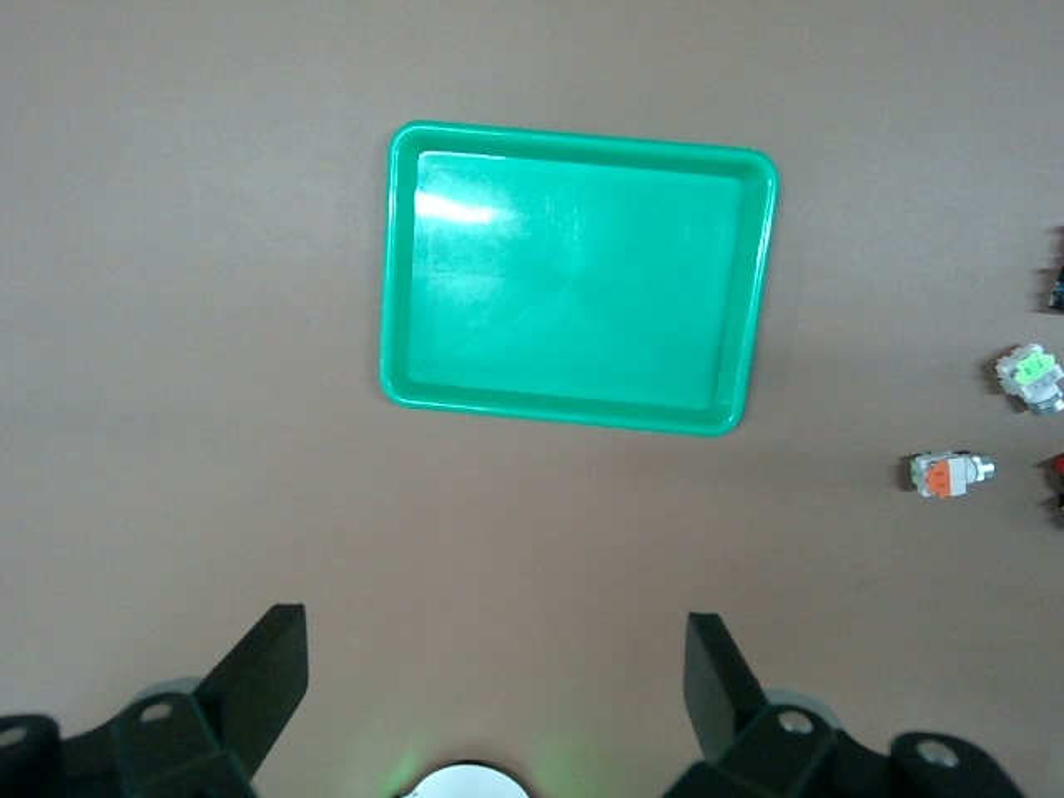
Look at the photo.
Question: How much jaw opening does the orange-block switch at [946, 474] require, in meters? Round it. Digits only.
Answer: 0.04

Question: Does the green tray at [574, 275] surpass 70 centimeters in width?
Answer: No

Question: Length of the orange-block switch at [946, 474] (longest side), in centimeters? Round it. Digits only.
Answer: 7

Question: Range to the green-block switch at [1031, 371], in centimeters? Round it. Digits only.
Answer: 57

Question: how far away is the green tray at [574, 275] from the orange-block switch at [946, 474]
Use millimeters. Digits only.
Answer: 390

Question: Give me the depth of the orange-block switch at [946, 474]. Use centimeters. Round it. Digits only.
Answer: 59

